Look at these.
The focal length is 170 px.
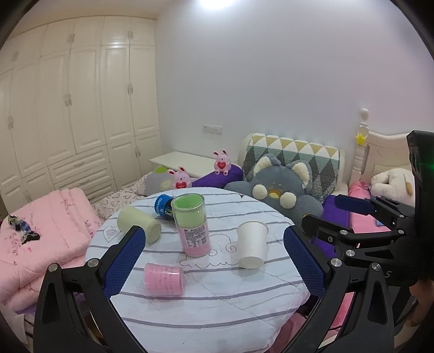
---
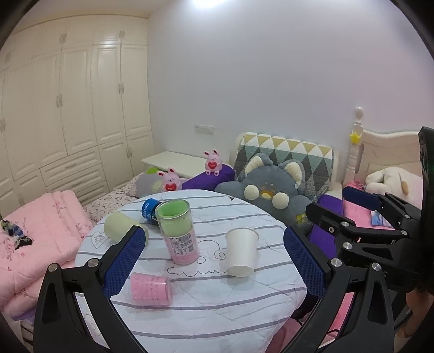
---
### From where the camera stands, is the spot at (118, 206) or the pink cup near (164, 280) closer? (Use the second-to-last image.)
The pink cup near (164, 280)

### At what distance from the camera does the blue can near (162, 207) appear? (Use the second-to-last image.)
About 446 mm

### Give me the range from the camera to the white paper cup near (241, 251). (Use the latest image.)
About 287 mm

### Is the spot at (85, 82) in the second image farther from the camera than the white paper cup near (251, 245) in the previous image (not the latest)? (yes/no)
Yes

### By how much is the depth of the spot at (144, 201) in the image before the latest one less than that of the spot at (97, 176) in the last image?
1070 mm

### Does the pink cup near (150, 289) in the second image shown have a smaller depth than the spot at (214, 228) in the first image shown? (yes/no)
Yes

